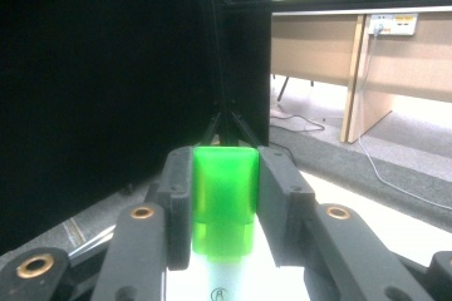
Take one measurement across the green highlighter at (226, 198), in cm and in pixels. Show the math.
True size ≈ 4.1 cm
Opposite edges: (226, 147), (226, 261)
Apparent size = 261 − 147 = 114 px
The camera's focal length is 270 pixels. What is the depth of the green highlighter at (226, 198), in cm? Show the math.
Depth = focal length × true size ÷ apparent size = 270 × 4.1 ÷ 114 = 9.7 cm
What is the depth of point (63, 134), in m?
1.016
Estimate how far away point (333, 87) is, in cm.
217.6
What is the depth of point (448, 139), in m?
1.451
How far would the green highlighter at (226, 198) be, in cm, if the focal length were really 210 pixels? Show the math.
Depth = focal length × true size ÷ apparent size = 210 × 4.1 ÷ 114 = 7.6 cm
